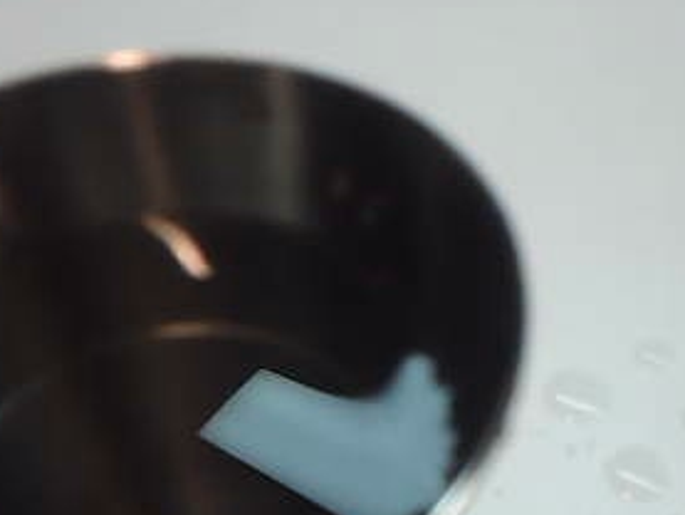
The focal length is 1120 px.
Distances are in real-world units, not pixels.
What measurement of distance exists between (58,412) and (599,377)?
5.68 inches

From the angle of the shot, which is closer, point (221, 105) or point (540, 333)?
point (221, 105)

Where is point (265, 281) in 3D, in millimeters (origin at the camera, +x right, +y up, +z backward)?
(-5, -2, -73)

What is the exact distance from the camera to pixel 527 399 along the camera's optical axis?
20.0cm

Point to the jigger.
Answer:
(75, 389)

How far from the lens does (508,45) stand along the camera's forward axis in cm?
27.4

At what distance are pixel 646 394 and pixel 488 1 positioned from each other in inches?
5.00

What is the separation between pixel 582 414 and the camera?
0.647 ft

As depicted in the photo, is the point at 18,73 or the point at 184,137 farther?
the point at 18,73

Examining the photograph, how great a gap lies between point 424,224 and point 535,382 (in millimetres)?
144

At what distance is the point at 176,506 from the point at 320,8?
0.740 feet

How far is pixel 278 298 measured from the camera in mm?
73

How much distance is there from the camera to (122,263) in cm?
7.3

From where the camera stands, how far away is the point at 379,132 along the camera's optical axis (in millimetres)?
66

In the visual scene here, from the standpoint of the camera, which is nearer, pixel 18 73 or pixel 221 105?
pixel 221 105

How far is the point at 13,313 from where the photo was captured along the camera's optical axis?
7.2 centimetres

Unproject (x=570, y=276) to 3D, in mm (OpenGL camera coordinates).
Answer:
(45, -4, -220)

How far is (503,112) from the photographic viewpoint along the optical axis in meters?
0.256
